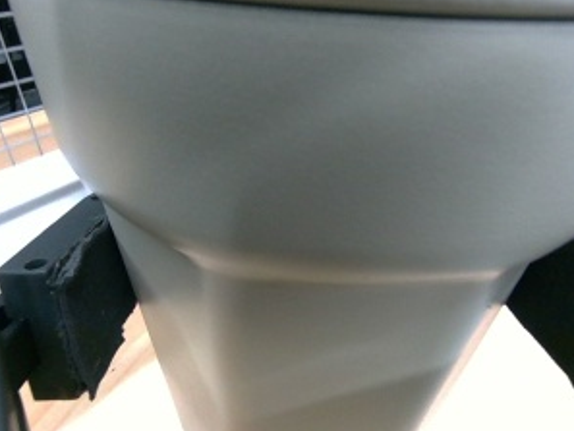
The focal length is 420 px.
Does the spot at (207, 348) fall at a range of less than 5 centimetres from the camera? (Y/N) N
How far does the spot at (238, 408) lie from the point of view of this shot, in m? approximately 0.075 metres
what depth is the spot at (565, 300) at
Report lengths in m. approximately 0.077 metres
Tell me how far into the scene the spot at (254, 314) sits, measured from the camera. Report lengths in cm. approximately 6.2 centimetres
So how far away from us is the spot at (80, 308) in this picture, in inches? approximately 2.8 inches
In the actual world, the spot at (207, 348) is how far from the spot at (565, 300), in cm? approximately 6.6 centimetres
